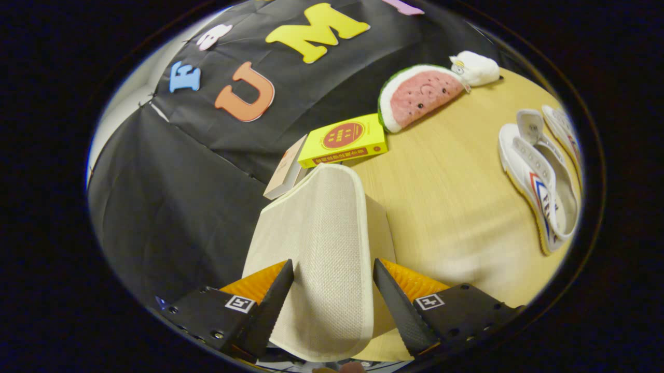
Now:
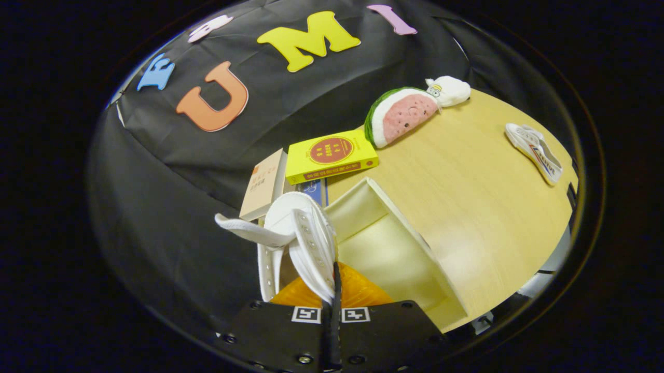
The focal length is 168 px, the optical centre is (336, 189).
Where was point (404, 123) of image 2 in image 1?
[417, 103]
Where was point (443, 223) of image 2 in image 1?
[434, 228]
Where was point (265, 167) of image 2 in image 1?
[291, 152]
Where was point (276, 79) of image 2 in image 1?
[296, 71]
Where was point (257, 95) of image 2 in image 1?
[282, 87]
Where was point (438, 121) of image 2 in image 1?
[465, 102]
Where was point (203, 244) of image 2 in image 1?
[236, 217]
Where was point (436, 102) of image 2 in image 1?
[460, 79]
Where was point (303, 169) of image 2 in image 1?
[313, 154]
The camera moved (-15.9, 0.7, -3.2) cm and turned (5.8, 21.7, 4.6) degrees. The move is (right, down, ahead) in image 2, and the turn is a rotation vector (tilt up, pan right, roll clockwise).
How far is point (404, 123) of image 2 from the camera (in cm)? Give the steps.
Match in image 1: (417, 103)
Lens distortion: too large to triangulate
Estimated depth ≈ 43.2 cm
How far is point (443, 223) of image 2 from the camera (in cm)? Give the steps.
Match in image 1: (434, 228)
Lens distortion: too large to triangulate
Estimated depth ≈ 29.9 cm
